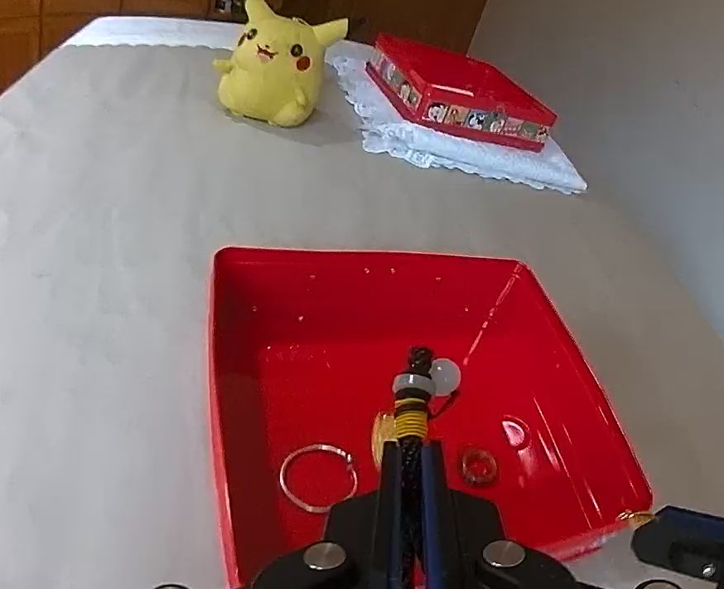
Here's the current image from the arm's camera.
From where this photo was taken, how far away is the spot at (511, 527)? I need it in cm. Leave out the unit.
30.2

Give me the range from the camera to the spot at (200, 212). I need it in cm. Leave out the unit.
46.0

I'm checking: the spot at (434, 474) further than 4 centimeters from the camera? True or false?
True.

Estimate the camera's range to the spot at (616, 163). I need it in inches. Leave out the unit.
57.0

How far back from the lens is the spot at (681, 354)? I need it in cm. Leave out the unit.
49.7

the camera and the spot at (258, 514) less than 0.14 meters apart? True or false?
False.

